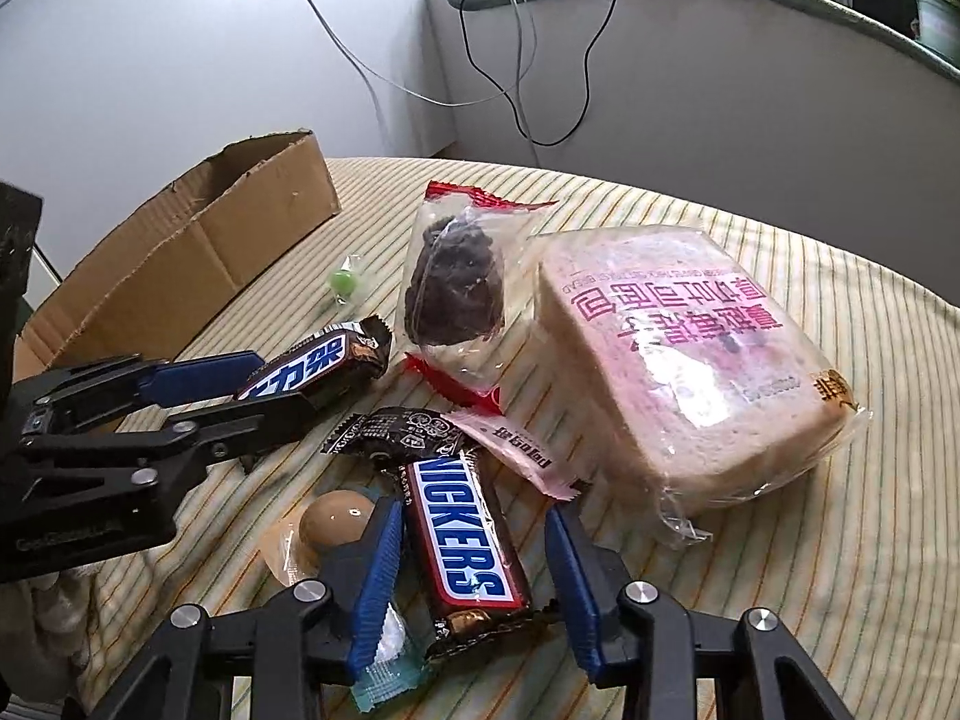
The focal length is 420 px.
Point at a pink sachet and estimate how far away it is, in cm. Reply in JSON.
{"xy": [522, 452], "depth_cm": 12.7}
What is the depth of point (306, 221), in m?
0.25
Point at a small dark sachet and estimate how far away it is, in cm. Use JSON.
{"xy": [399, 438], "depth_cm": 13.3}
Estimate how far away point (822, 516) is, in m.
0.10
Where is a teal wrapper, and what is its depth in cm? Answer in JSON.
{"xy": [389, 665], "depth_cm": 9.6}
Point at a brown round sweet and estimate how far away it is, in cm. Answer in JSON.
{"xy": [337, 517], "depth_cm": 11.6}
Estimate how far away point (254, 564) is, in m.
0.13
